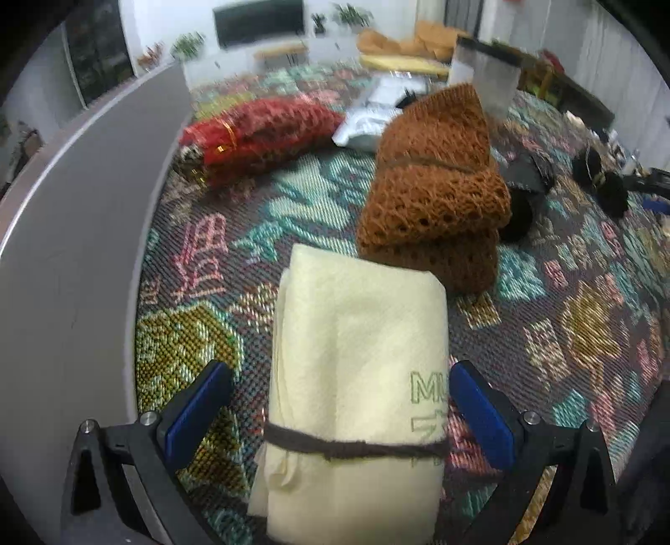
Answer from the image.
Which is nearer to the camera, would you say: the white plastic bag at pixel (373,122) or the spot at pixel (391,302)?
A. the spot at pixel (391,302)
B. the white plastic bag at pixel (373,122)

A

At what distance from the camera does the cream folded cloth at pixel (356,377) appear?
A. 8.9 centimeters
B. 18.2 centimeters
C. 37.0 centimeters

A

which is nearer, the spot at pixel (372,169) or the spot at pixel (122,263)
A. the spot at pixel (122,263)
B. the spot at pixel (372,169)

A

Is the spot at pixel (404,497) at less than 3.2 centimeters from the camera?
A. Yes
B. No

B

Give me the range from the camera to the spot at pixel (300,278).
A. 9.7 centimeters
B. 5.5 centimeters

A

